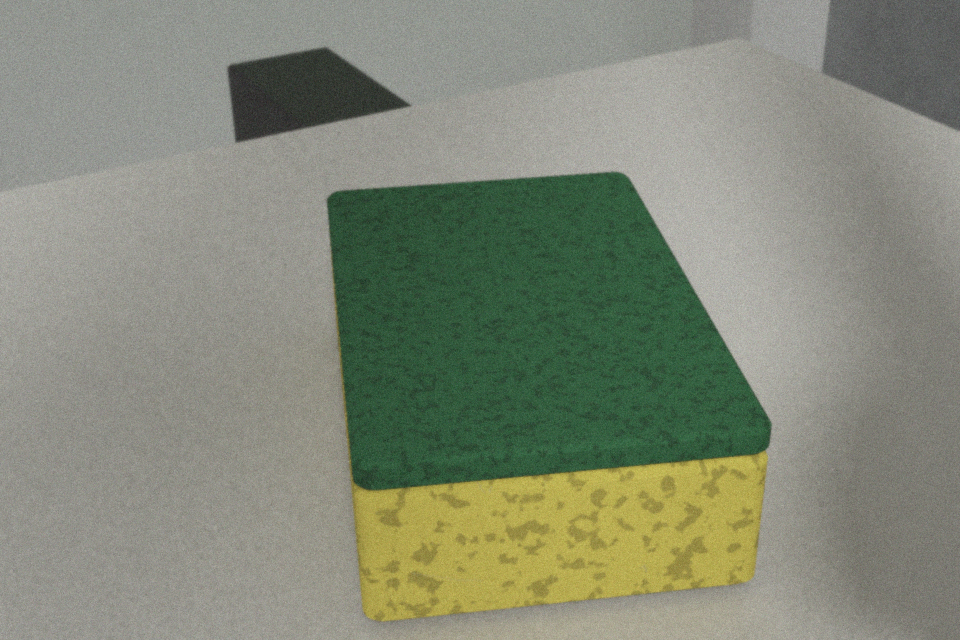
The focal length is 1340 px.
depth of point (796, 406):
305mm.
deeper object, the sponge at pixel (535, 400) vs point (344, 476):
Point (344, 476).
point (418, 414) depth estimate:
238mm.
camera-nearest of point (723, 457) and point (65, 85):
Point (723, 457).
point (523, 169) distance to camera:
423mm.
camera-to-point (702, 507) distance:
240mm.
